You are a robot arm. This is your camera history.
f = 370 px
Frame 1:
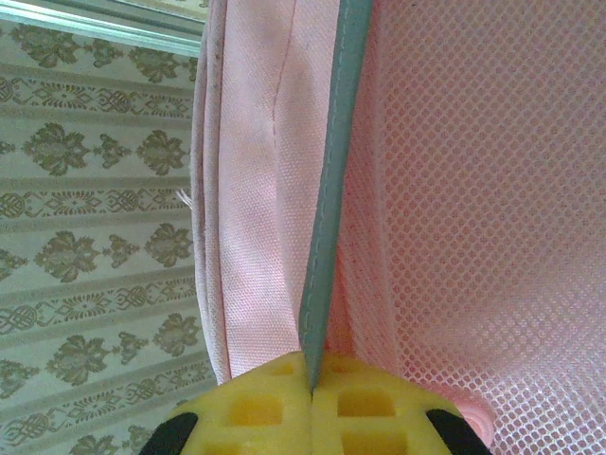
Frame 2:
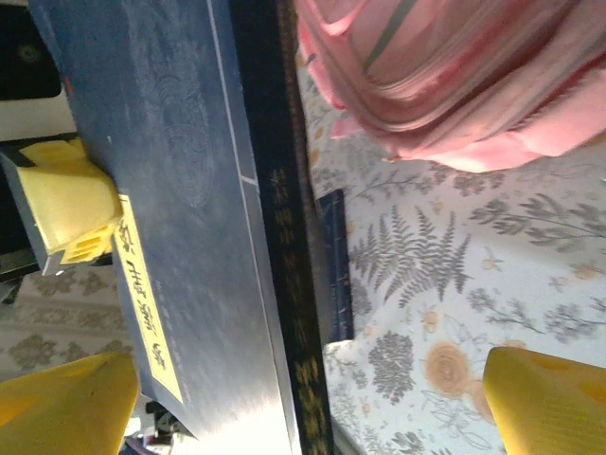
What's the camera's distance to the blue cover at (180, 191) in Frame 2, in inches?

Somewhere near 3.4 in.

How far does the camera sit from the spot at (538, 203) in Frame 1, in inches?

About 3.6 in.

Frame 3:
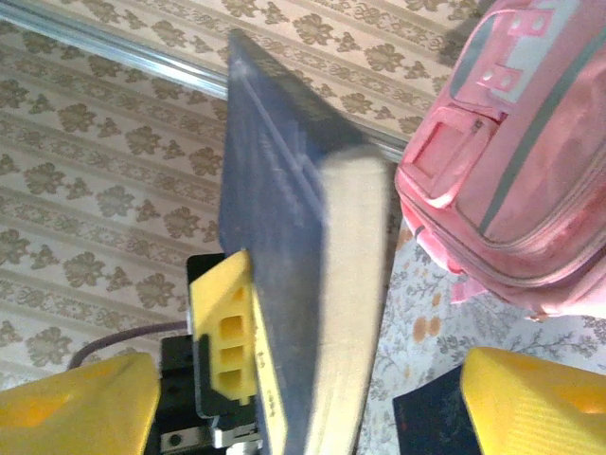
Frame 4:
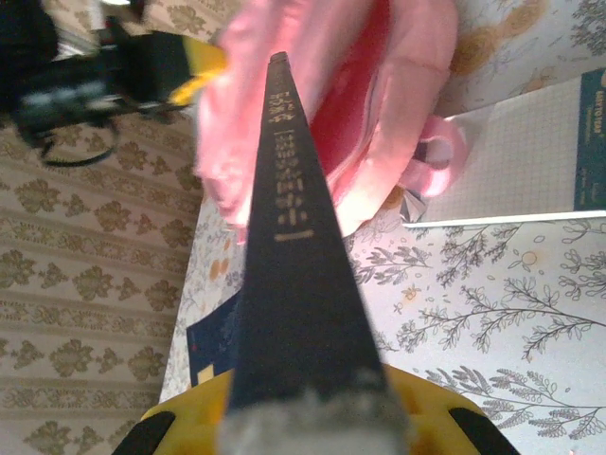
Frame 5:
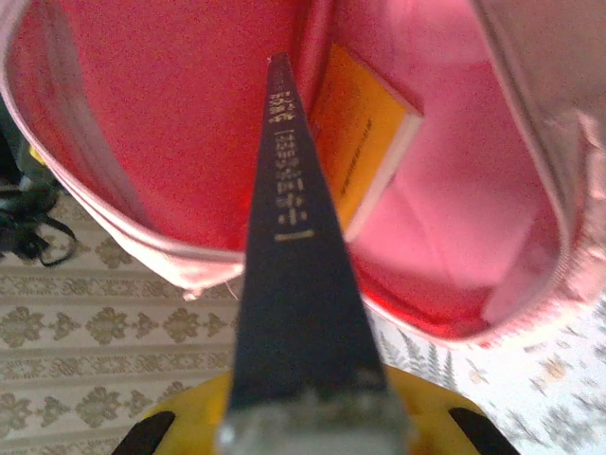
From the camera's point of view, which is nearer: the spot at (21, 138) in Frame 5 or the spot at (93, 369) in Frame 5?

Looks like the spot at (21, 138) in Frame 5.

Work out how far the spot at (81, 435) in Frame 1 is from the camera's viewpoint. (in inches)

19.6 in.

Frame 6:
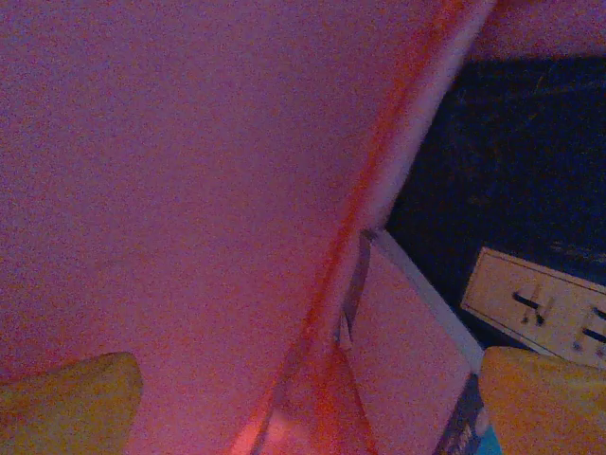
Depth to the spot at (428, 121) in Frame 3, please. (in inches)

Approximately 21.1 in.

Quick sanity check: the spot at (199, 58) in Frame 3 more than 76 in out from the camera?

no

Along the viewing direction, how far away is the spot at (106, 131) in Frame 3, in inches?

Somewhere near 29.8 in.

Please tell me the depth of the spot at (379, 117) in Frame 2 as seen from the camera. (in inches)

12.7 in or so.

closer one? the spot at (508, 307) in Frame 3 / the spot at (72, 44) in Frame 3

The spot at (508, 307) in Frame 3 sits closer.

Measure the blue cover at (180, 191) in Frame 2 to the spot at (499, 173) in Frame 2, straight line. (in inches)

About 11.0 in.

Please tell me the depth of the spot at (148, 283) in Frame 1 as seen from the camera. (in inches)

21.7 in or so.

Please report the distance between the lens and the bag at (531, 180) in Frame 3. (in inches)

11.3 in or so.

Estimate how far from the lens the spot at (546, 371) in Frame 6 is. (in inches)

2.9 in, roughly.

